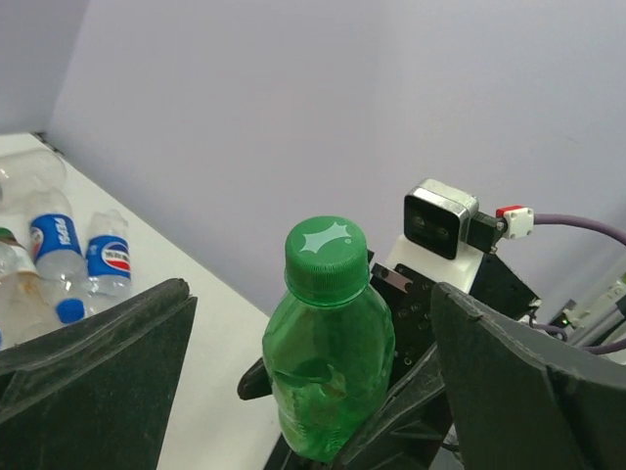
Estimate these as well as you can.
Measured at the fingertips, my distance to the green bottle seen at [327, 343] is 27mm.
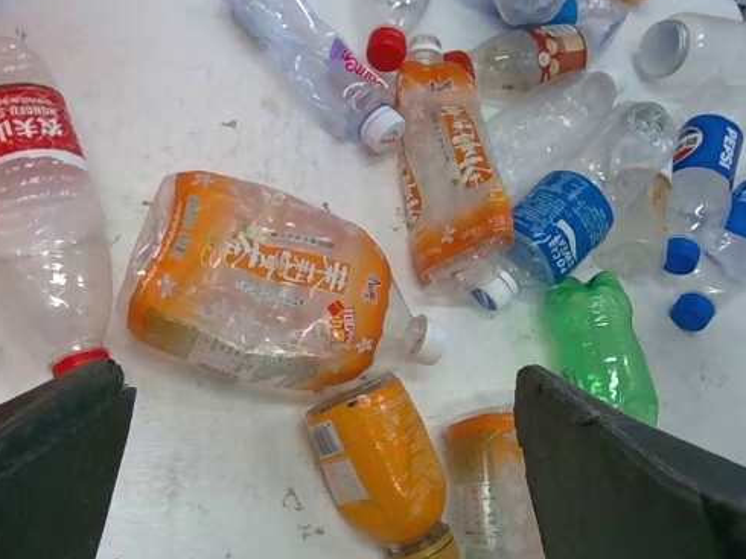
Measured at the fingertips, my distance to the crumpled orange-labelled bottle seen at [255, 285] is 231mm.
